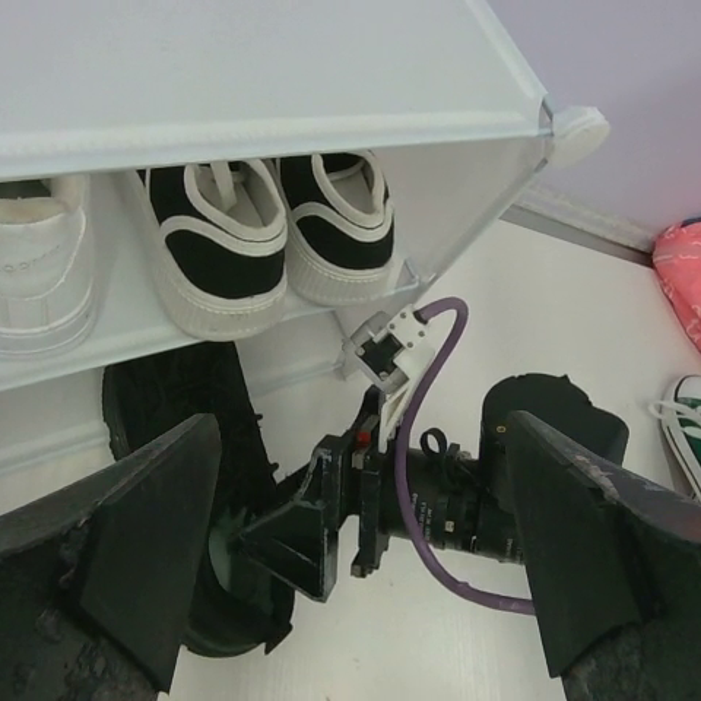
Input: Of the white sneaker seen at [10, 241] or the black sneaker seen at [218, 222], which one would someone be wrong to call the one on the left in this photo?
Output: The black sneaker
Input: Suppose the picture is shown in a mirror. Does the black sneaker seen at [218, 222] then appear on the left?
Output: No
Input: Ignoring the half of the frame that the white sneaker seen at [10, 241] is in, which half remains to look at, right or left?
Output: Right
